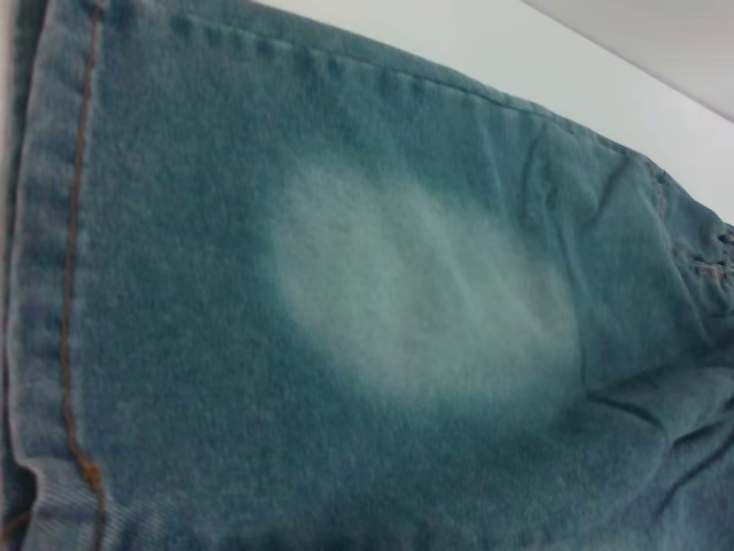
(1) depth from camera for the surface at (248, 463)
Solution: 7.9 inches
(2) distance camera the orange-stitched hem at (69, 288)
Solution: 7.2 inches
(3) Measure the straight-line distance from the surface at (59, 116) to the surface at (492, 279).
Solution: 7.4 inches
